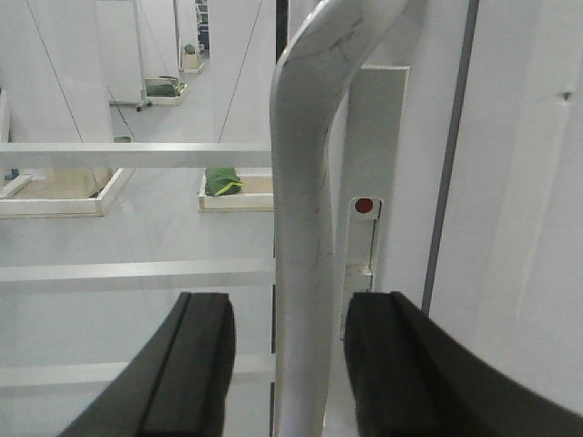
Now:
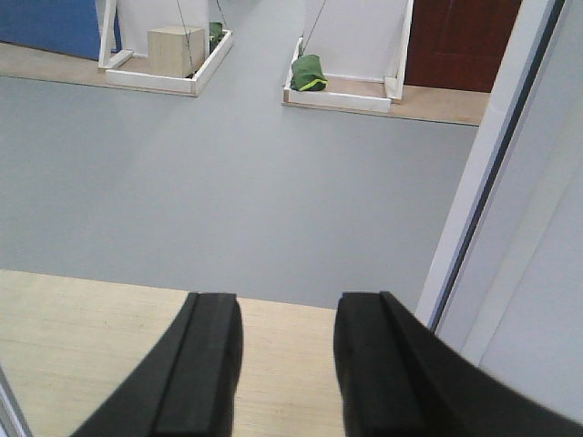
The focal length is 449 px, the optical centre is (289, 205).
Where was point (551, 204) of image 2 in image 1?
hidden
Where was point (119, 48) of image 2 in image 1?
[16, 174]
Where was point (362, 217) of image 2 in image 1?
hidden
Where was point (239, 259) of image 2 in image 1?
hidden
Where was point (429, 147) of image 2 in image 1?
hidden
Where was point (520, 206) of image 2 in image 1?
hidden
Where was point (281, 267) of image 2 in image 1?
hidden
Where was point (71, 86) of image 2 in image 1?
out of view
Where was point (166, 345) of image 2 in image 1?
on the gripper
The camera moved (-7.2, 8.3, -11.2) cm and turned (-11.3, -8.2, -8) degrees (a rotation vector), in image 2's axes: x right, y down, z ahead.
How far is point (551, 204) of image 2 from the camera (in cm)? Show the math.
In image 1: hidden, so can't triangulate
Depth ≈ 41.4 cm
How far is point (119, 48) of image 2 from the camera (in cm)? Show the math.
In image 1: (16, 174)
Lens distortion: small
Without the rotation = (16, 174) rotated by (11.3, 8.2, 8) degrees = (101, 56)
Shift in x = 101 - 119 = -18 px
Pixels from centre = 101 - 289 = -188 px
Depth = (focal length × move right - pixels from centre × move ahead) / shift = (449 × (-7.2) - (-188) × (-11.2)) / (-18) = (-3232.8 - 2105.6) / (-18) = -5338.4 / (-18) = 296.6 cm
